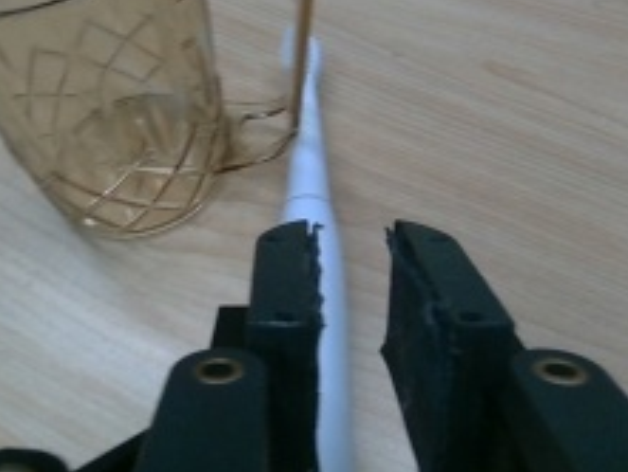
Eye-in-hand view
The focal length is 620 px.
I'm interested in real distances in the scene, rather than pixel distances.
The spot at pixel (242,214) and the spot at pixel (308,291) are 14 cm apart.
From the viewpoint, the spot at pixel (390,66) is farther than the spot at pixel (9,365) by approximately 6 cm.
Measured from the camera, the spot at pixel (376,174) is 23 cm away.
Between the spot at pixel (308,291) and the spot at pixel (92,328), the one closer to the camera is the spot at pixel (308,291).
